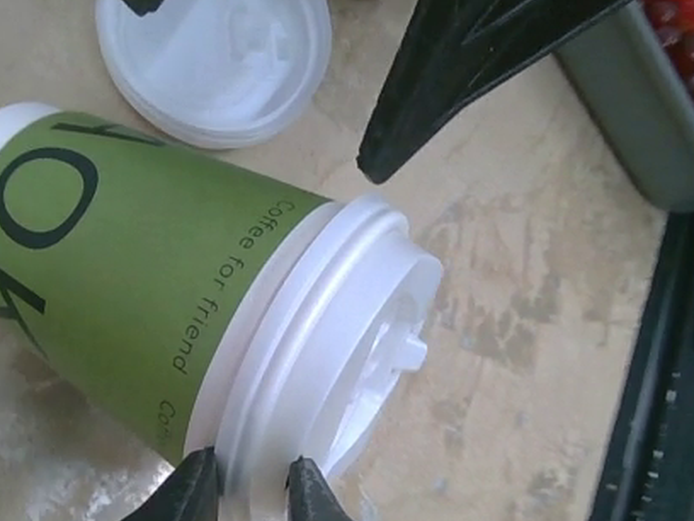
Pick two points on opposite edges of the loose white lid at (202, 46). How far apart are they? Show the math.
Actual size ≈ 9.7 cm
Endpoints: (101, 46), (330, 46)
Apparent size = 330 - 101 = 229 px
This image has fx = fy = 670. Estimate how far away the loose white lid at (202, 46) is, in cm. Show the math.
Depth = focal length * actual size / apparent size = 670 * 9.7 / 229 = 28.4 cm
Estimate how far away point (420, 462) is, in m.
0.323
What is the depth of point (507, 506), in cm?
34.7
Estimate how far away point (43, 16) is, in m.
0.258
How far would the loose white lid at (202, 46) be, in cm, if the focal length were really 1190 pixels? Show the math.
Depth = focal length * actual size / apparent size = 1190 * 9.7 / 229 = 50.4 cm
